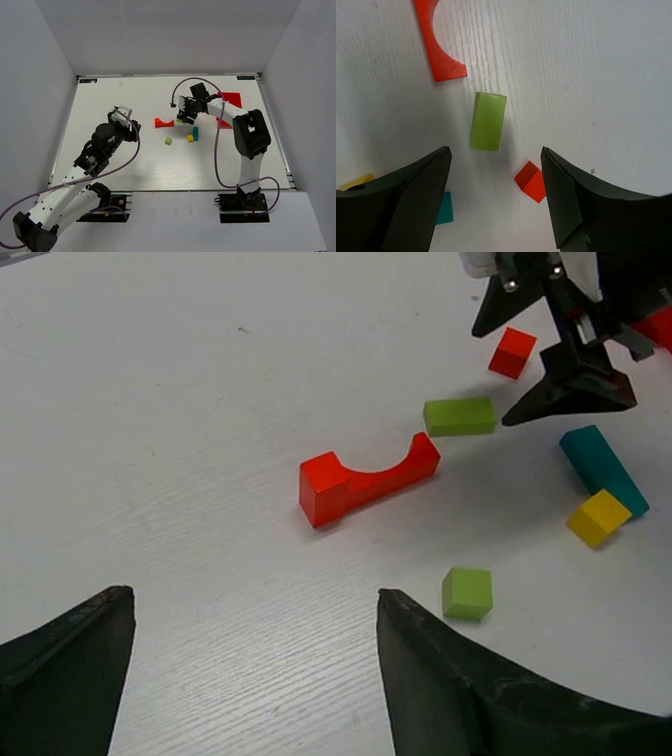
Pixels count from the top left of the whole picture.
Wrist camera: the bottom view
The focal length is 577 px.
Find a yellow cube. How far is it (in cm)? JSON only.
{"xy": [599, 518], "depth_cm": 38.2}
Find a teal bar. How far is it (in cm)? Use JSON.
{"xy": [602, 468], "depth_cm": 40.9}
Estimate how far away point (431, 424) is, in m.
0.432
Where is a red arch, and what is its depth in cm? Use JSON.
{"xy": [368, 476], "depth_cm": 39.6}
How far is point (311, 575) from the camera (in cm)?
39.3
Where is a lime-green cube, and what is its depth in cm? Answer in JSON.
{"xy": [467, 592], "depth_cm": 35.9}
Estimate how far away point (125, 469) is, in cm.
43.3
